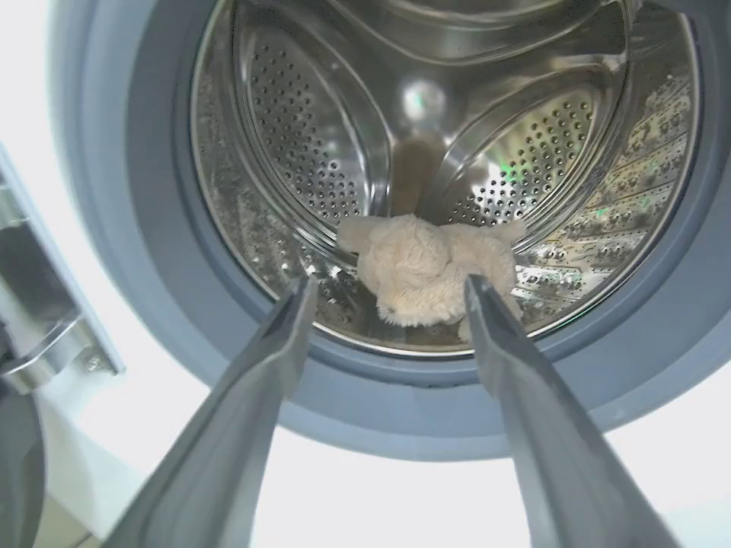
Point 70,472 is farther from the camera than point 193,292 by two inches.
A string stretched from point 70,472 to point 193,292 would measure seven inches.
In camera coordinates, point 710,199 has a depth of seven inches.
